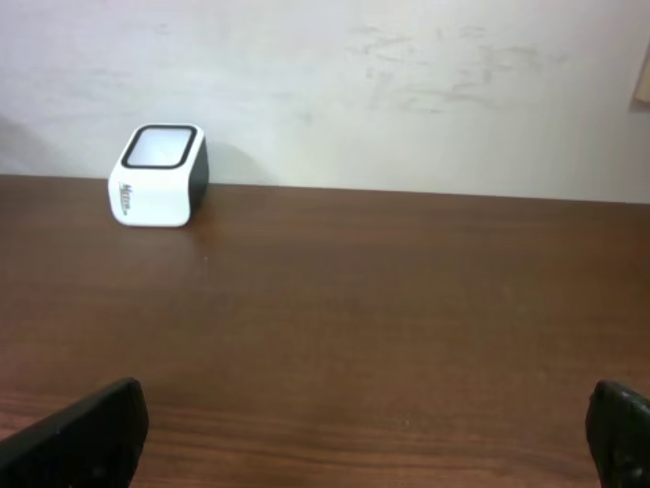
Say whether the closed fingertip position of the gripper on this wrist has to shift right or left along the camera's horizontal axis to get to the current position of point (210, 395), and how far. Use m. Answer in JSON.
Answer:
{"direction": "left", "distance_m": 0.086}

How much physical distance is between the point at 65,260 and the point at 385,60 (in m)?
0.426

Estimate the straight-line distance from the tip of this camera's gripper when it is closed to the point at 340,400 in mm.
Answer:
222

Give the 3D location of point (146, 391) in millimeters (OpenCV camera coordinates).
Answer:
(-123, 102, 316)

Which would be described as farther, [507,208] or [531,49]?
[507,208]

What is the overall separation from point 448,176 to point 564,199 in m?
0.171

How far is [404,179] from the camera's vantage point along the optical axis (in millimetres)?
618

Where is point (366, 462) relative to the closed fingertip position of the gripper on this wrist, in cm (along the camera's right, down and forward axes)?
(1.7, 9.7, 16.8)

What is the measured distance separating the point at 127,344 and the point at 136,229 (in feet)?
0.675

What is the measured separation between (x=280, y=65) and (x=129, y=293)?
33.0 cm

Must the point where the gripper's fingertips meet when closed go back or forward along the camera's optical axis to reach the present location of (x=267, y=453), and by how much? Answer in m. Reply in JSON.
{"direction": "forward", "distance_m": 0.177}

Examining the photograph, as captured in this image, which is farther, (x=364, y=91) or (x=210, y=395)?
(x=364, y=91)

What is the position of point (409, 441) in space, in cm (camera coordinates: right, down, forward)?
(5.4, 12.5, 27.4)

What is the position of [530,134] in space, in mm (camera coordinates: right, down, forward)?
(276, -147, 567)

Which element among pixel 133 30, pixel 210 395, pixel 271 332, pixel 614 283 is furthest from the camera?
pixel 133 30

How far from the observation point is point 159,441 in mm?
281

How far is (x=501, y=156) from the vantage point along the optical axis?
586mm

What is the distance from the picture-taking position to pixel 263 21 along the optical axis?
537mm

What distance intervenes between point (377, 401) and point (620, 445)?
236mm

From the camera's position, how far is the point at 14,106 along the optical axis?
62.8 centimetres

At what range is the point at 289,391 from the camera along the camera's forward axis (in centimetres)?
31.3

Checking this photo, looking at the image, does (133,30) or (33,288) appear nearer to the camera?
(33,288)

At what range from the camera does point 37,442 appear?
0.071 m

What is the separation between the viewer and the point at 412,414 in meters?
0.292

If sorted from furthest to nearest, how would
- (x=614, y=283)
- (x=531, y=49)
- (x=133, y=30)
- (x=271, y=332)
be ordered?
(x=133, y=30)
(x=531, y=49)
(x=614, y=283)
(x=271, y=332)

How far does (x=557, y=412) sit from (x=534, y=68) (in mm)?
423

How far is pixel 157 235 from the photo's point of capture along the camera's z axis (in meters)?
0.515
